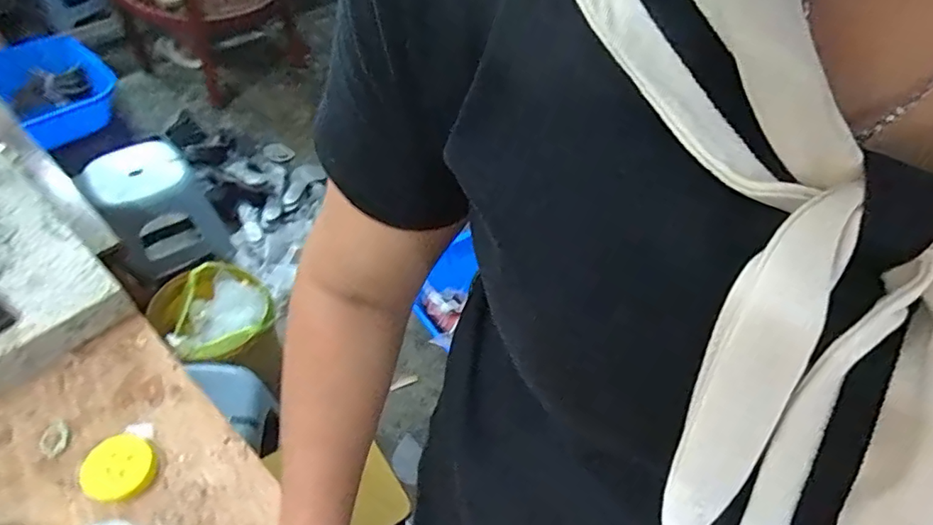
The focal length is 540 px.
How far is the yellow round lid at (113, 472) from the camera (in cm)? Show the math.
Opposite edges: (78, 468), (159, 468)
Actual size ~ 8.8 cm
Size in the image = 159 - 78 = 81 px
Depth = focal length * actual size / size in the image = 540 * 8.8 / 81 = 58.7 cm
